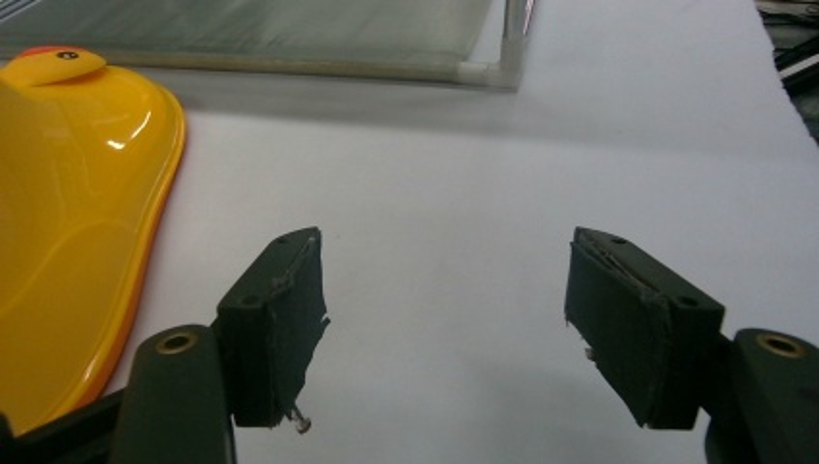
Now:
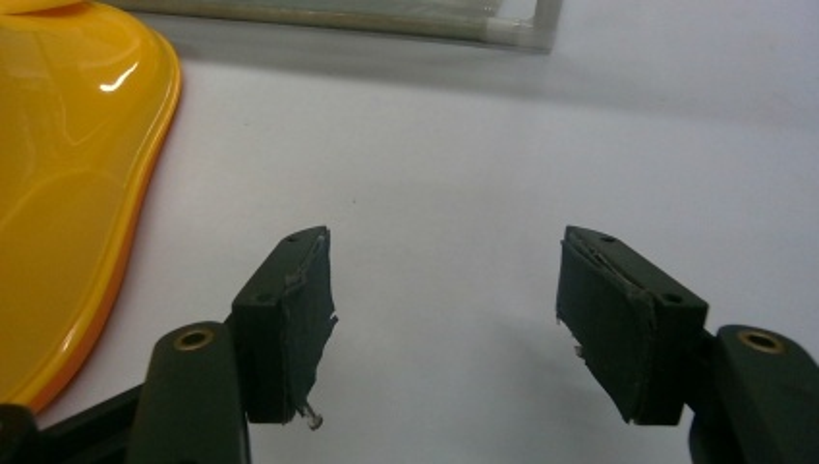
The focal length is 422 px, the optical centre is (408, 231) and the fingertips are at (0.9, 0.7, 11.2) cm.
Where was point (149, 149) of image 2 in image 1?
[158, 196]
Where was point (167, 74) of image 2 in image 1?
[173, 125]
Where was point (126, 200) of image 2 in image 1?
[138, 243]
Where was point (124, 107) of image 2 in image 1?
[137, 158]
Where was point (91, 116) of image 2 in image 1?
[106, 168]
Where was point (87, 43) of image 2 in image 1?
[104, 105]
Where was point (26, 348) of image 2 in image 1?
[53, 378]
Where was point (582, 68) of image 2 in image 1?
[545, 105]
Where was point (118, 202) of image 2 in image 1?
[131, 246]
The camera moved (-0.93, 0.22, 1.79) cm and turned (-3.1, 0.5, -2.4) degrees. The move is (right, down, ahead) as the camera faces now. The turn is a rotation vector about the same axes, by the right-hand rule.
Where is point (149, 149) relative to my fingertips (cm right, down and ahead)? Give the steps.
Same point in image 1: (158, 196)
Lens distortion: small
With the camera's turn undone = (158, 196) rotated by (3.1, -0.5, 2.4) degrees = (153, 162)
Disparity in y = 162 - 149 = 13 px
Pixels from centre = 162 - 231 = -69 px
Depth = (focal length · move down - pixels from centre · move ahead) / disparity = (422 · 0.22 - (-69) · 1.79) / 13 = (92.84 - (-123.51)) / 13 = 216.35 / 13 = 16.6 cm
Right of the camera ≈ -10.3 cm
Down from the camera ≈ -3.3 cm
From the fingertips = (right, down, depth) - fingertips = (-10.3, -3.3, 16.6) - (0.9, 0.7, 11.2) = (-11.2, -4.0, 5.4) cm
Between the fingers? no
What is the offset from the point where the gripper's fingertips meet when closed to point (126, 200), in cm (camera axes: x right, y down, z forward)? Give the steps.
Same point in image 1: (138, 243)
Lens distortion: small
With the camera's turn undone = (138, 243) rotated by (3.1, -0.5, 2.4) degrees = (133, 209)
Disparity in y = 209 - 200 = 9 px, too small to triangulate
Depth by eye ≈ 15.5 cm
Right of the camera ≈ -10.5 cm
Down from the camera ≈ -1.2 cm
From the fingertips = (right, down, depth) - fingertips = (-10.5, -1.2, 15.5) - (0.9, 0.7, 11.2) = (-11.4, -1.9, 4.3) cm
Between the fingers? no
